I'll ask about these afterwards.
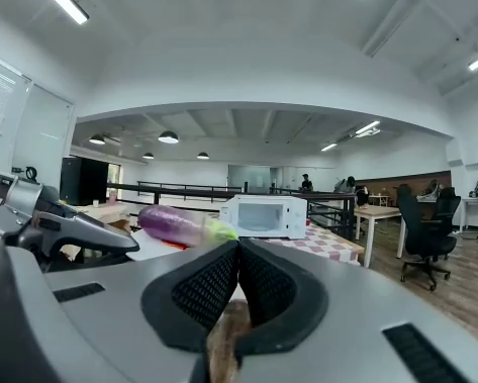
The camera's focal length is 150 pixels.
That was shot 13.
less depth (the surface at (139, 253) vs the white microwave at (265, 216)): The surface at (139, 253).
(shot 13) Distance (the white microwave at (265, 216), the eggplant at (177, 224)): 3.5ft.
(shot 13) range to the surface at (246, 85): 5.7ft.
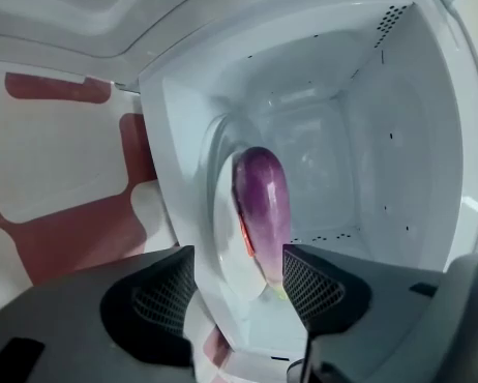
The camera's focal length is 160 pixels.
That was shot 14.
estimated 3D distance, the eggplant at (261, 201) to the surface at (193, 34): 0.4ft.
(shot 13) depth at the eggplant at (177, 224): 0.6ft.
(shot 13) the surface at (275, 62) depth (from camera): 5.6ft.
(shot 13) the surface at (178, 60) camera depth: 5.8ft.
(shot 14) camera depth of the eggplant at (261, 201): 0.4ft.
